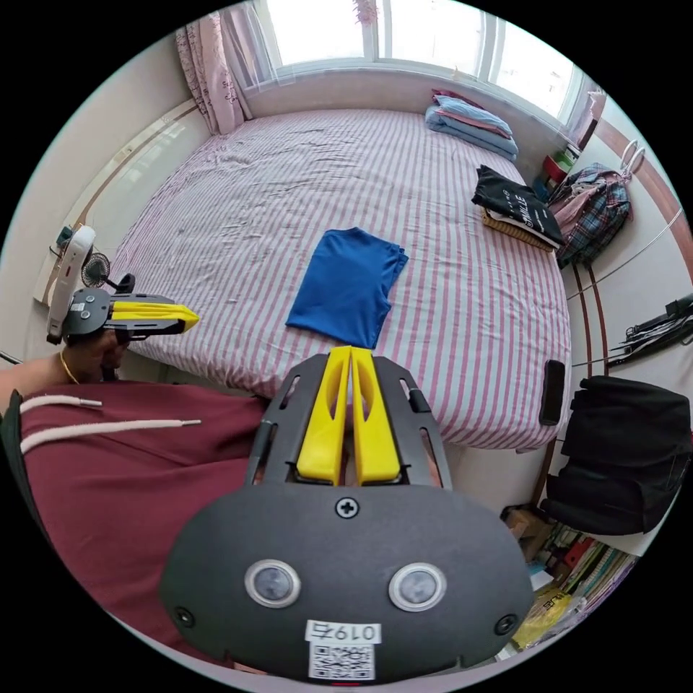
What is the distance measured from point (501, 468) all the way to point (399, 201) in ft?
5.50

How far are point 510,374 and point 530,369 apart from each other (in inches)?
3.82

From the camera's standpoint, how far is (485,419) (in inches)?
19.21

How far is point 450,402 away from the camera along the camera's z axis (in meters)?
0.50

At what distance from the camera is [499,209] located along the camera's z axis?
19.87 inches

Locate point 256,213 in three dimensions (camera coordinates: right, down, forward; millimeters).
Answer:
(-408, -618, 719)

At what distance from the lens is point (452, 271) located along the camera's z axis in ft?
1.93

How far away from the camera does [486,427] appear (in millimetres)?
491

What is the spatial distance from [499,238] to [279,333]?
0.90 metres

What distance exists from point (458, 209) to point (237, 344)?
988 mm

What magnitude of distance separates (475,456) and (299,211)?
1647 millimetres

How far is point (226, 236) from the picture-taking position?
0.70m

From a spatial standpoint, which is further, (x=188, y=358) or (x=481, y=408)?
(x=188, y=358)

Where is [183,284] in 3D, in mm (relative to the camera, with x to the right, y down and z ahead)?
(-715, -300, 676)

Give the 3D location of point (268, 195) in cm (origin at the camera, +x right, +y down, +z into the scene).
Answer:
(-37.7, -73.5, 73.8)

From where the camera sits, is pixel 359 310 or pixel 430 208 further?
pixel 430 208

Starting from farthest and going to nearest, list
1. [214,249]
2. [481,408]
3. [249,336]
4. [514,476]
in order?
1. [514,476]
2. [214,249]
3. [249,336]
4. [481,408]

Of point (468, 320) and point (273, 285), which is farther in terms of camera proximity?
point (273, 285)

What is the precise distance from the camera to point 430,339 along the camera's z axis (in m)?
0.55

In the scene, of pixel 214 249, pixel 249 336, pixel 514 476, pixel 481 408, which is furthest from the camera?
pixel 514 476

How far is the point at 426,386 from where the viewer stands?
0.51m

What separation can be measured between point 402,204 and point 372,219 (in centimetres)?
15.7

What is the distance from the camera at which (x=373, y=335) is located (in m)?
0.56
